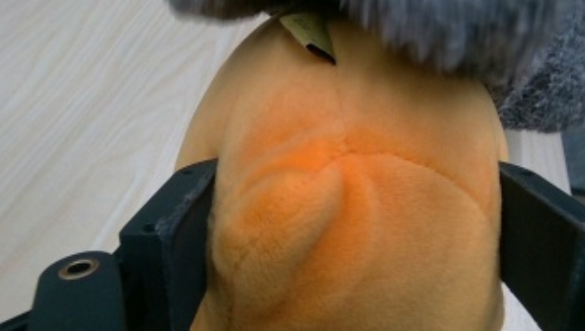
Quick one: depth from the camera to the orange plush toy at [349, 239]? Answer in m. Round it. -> Roughly 0.07 meters
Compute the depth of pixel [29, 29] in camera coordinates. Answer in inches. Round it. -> Roughly 13 inches
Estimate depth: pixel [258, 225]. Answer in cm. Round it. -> Roughly 7 centimeters
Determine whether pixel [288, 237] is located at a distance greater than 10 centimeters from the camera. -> No
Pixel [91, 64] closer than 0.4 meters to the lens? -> Yes
